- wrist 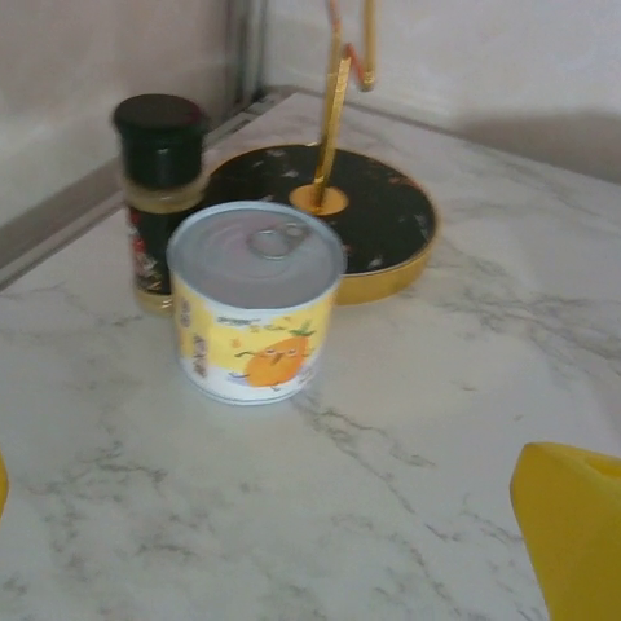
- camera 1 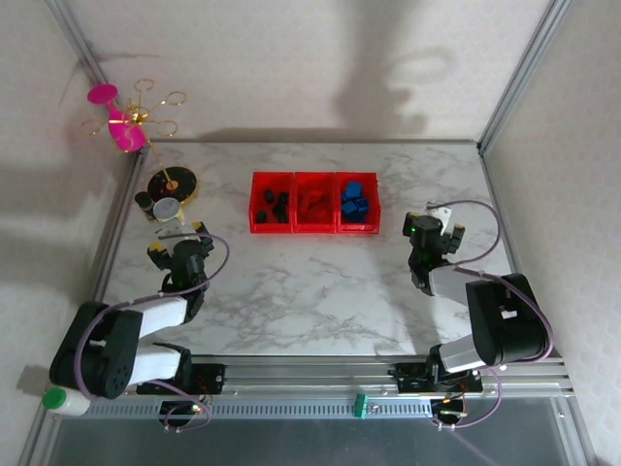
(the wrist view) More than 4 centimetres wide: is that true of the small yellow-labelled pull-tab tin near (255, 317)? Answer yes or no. yes
